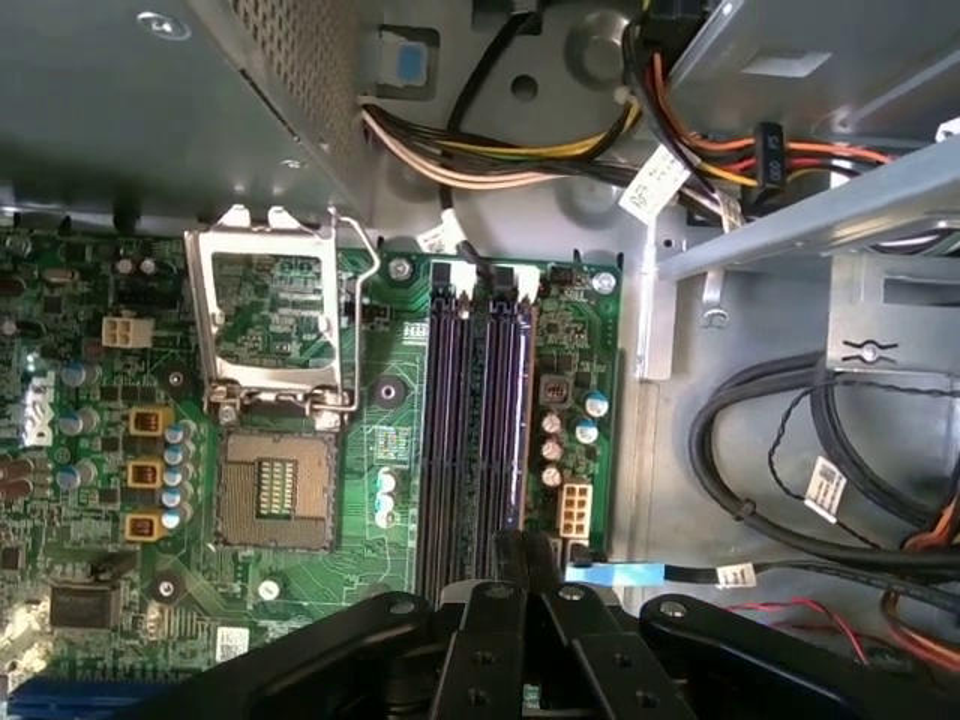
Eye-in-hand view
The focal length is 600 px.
Operator: Set the gripper width for the processor socket: how wide is it in centimeters? Number only.
Robot: 4.1
Operator: Compute the depth of the green motherboard in camera coordinates. Report lengths in centimeters. Number only.
Robot: 21.2
Operator: What's the distance from my viewpoint to the processor socket in centimeters? Number only.
Robot: 21.0
